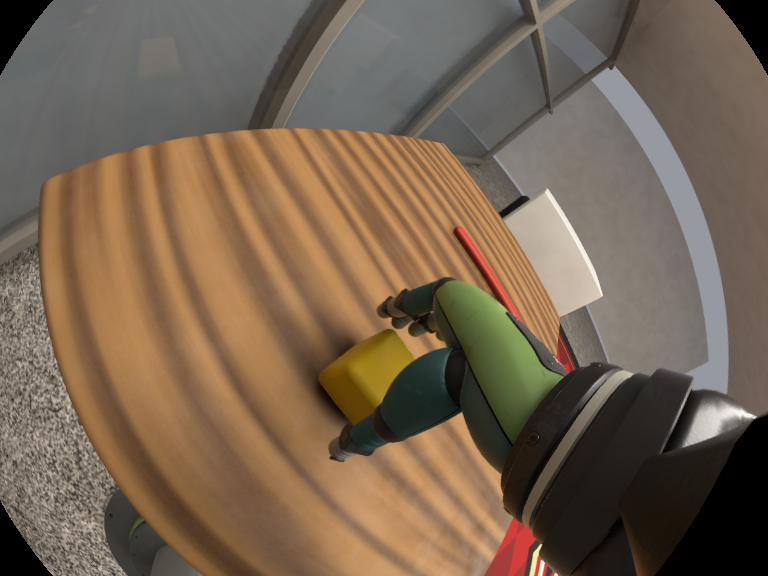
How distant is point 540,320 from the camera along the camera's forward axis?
59.5 cm

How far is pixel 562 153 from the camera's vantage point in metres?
4.977

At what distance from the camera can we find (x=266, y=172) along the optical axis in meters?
0.275

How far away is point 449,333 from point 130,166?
332 millimetres

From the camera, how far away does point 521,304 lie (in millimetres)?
550

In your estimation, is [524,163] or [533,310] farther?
[524,163]

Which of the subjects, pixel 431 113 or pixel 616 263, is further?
pixel 616 263

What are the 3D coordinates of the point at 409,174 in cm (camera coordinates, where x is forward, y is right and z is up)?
(48.6, 5.0, 22.3)

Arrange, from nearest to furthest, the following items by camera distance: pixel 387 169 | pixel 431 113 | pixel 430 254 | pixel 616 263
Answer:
pixel 430 254
pixel 387 169
pixel 431 113
pixel 616 263

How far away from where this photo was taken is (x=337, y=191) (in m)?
0.335

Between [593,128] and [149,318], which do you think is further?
[593,128]

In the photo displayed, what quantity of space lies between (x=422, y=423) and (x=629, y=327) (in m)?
8.848

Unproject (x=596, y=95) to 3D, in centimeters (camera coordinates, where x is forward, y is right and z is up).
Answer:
(370.4, 518.1, 469.3)

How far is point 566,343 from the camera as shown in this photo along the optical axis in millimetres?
3056

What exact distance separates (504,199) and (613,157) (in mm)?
3897

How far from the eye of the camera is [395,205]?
403mm

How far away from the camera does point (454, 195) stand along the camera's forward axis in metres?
0.578

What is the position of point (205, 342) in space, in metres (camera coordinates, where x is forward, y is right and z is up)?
(0.168, -0.137, -0.042)

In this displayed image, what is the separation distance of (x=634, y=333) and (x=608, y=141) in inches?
211.03

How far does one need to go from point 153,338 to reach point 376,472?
8.61 inches

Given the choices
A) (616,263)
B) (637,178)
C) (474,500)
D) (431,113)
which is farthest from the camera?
(616,263)

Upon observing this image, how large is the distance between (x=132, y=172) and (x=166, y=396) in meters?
0.224

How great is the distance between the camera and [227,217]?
0.222 m
